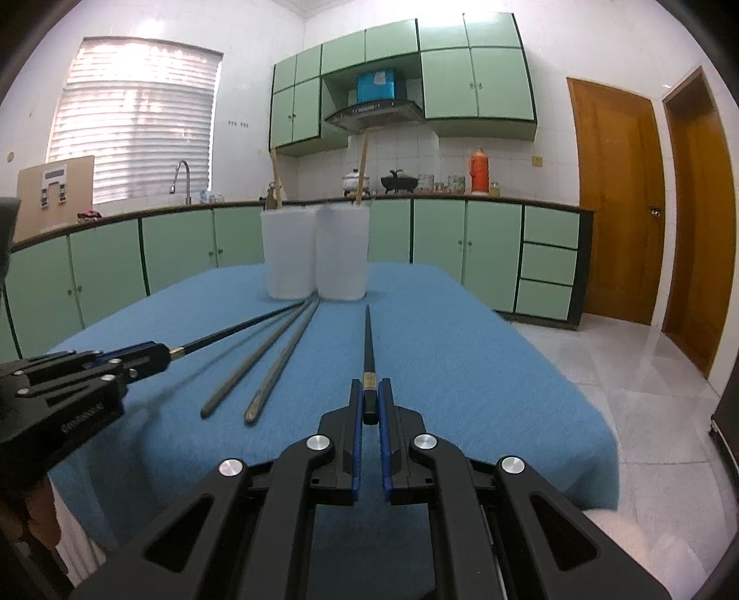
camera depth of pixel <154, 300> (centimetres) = 39.6
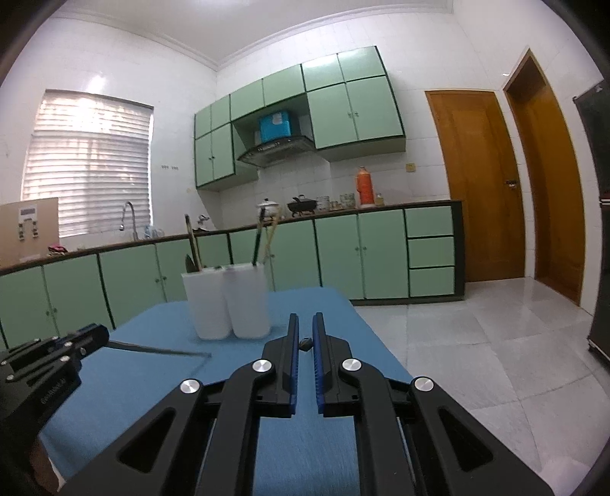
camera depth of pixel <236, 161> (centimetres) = 229.9
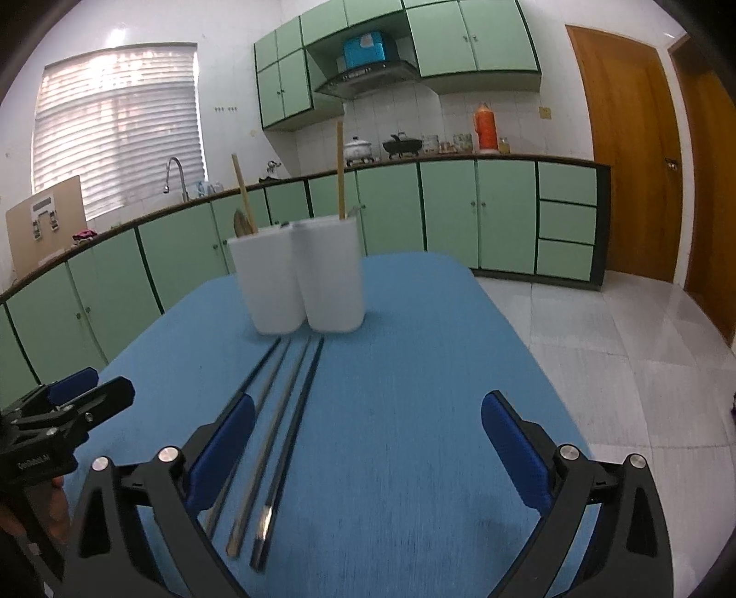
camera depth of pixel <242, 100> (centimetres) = 182.7
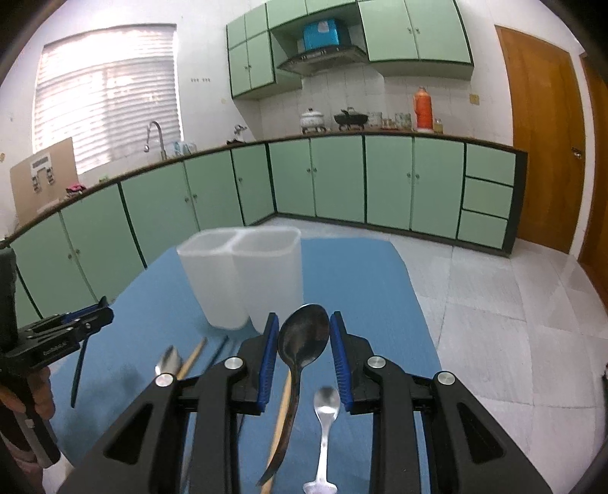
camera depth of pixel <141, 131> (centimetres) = 140.8
